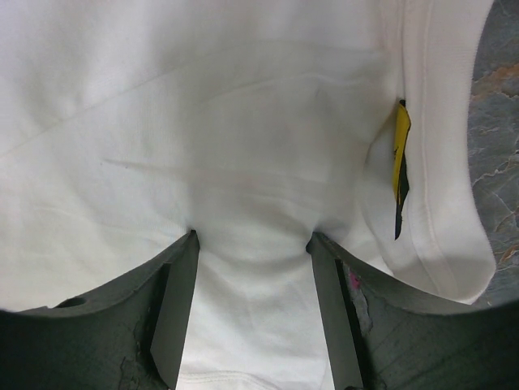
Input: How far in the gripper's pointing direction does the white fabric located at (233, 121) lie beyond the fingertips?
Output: 22 mm
